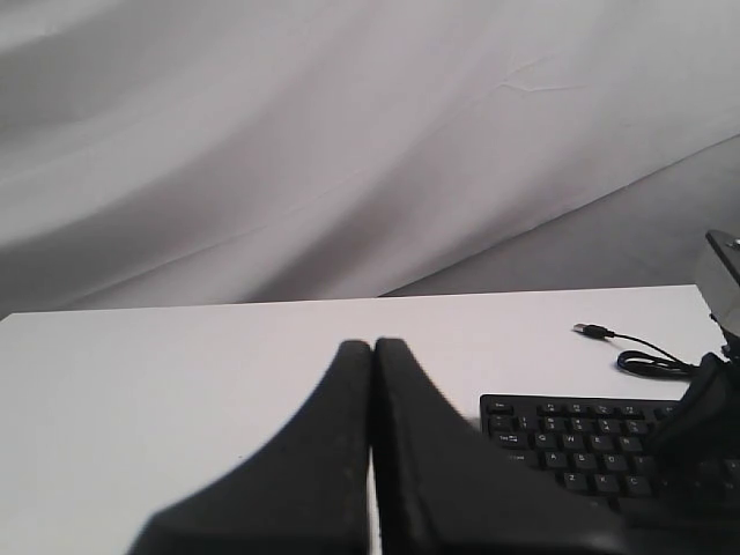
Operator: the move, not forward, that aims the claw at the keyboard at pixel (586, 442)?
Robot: Right by 12.7 cm, down by 15.2 cm.
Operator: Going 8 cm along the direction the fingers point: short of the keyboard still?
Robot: Yes.
